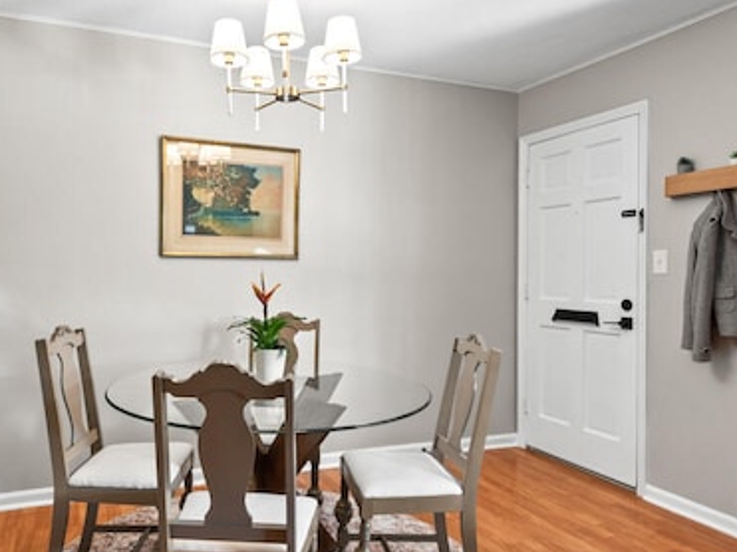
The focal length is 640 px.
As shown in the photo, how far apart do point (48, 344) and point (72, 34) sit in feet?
6.04

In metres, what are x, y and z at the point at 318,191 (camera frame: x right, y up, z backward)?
(-0.32, 0.52, -3.93)

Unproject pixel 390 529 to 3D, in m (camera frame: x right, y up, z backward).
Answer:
(0.09, -1.17, -3.00)

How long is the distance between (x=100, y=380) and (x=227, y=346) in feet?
2.36

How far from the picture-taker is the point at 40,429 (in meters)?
3.18

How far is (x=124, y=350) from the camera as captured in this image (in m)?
3.36

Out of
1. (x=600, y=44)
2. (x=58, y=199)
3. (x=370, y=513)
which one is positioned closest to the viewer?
(x=370, y=513)

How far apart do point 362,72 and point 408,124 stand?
44cm

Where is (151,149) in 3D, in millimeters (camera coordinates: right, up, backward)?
(-1194, 693, -3419)

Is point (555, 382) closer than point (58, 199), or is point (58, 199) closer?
point (58, 199)

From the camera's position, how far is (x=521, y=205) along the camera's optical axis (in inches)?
180

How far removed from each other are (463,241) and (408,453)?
2091mm

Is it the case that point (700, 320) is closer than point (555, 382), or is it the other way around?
point (700, 320)

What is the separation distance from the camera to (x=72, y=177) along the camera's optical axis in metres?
3.22

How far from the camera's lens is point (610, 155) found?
3942 mm

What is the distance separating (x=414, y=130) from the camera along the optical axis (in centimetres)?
424

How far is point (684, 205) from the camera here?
3490 mm

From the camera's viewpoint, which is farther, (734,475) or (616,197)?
(616,197)

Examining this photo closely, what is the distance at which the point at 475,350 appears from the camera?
255 centimetres

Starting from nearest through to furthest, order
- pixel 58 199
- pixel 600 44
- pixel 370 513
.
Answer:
pixel 370 513, pixel 58 199, pixel 600 44

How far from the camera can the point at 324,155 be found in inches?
155

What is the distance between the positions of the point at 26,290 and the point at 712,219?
11.0 feet

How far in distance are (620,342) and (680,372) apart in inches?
15.6
